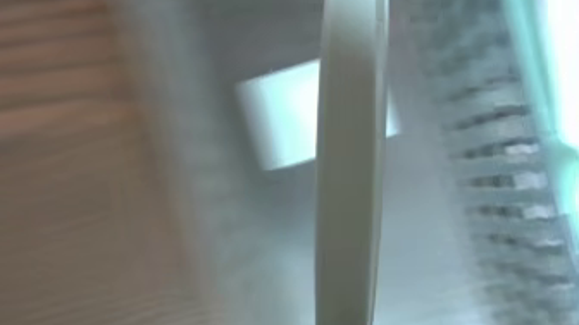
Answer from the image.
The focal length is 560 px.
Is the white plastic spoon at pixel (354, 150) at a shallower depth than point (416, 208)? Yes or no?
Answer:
yes
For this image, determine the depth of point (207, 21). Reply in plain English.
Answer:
28.1 cm or so.
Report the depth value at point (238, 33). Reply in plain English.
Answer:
Roughly 28.1 cm from the viewpoint.
